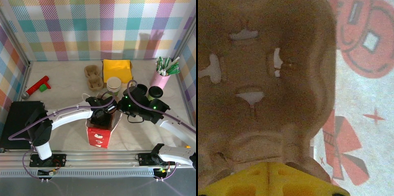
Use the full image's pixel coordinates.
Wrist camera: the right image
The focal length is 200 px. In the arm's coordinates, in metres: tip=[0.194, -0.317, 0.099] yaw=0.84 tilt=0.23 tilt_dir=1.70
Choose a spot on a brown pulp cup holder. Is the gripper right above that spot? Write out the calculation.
Brown pulp cup holder: pixel (240, 72)
Going straight down, the gripper lands at: (263, 154)
Error right in the picture ≈ -0.011 m
Error up in the picture ≈ 0.040 m
Picture right, in the arm's axes = (cos(yaw), sin(yaw)) = (cos(0.84), sin(0.84)) = (0.667, 0.745)
Picture up, in the arm's axes = (-sin(yaw), cos(yaw)) = (-0.745, 0.667)
Move = error right × picture right + error up × picture up = -0.011 × (0.667, 0.745) + 0.040 × (-0.745, 0.667) = (-0.037, 0.018) m
New position = tip + move = (0.194, -0.317) + (-0.037, 0.018) = (0.157, -0.299) m
Distance to move = √((-0.037)² + 0.018²) = 0.041 m
Lined up (within 0.02 m)? 0.041 ≥ 0.02, so no
